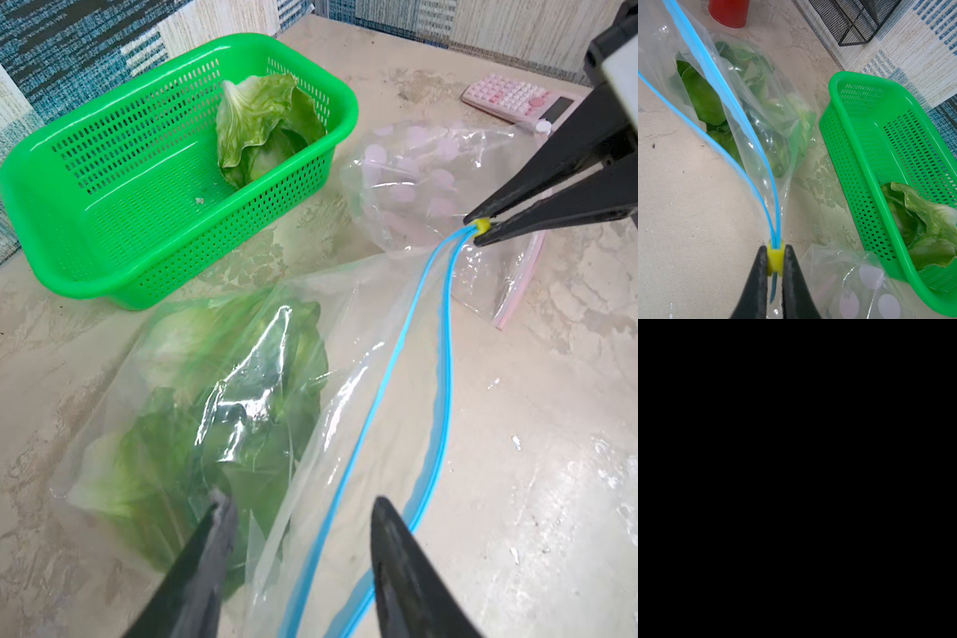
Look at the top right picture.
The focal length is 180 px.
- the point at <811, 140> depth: 39.0 cm.
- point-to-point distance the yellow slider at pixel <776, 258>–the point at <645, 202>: 21.4 cm.
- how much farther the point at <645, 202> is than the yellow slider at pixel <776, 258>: 11.4 cm.
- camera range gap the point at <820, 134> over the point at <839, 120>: 7.5 cm.
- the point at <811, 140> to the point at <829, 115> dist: 6.1 cm.
